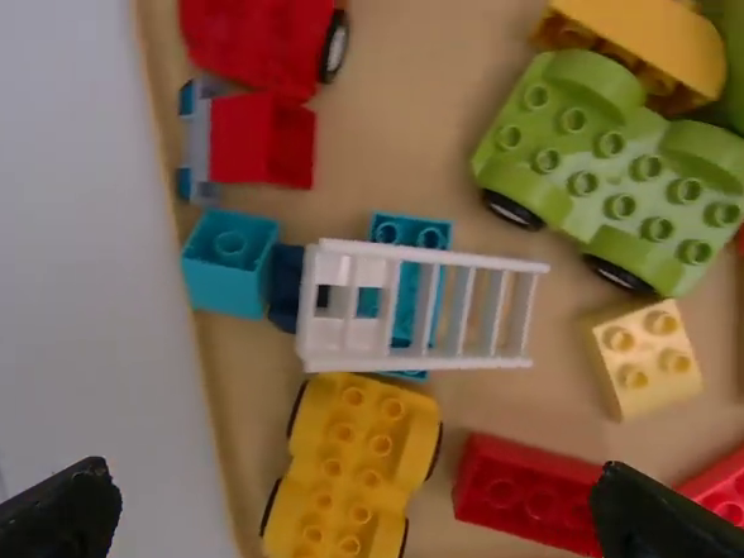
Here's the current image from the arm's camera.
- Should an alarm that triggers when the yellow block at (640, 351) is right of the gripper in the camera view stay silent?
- no
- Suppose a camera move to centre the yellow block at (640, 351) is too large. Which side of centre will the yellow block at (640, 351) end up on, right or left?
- left
